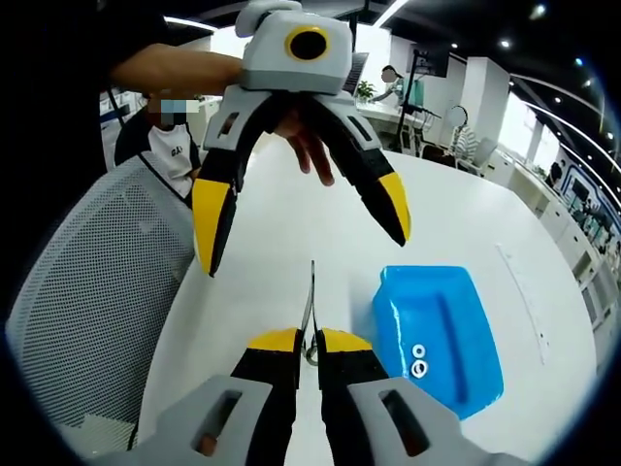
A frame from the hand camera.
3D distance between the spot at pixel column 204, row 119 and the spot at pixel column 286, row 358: 340.9 cm
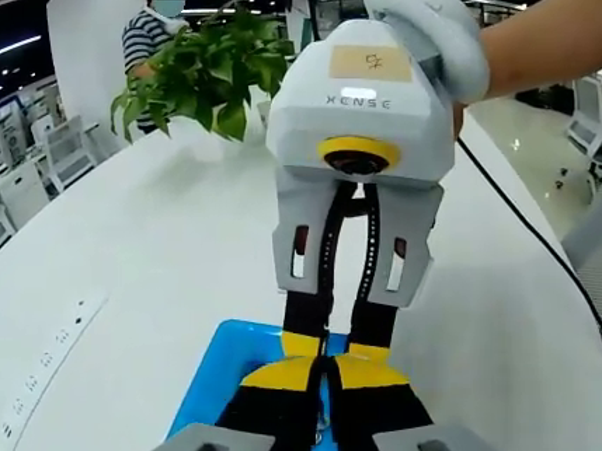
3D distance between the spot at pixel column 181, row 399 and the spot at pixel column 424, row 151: 25.6 cm
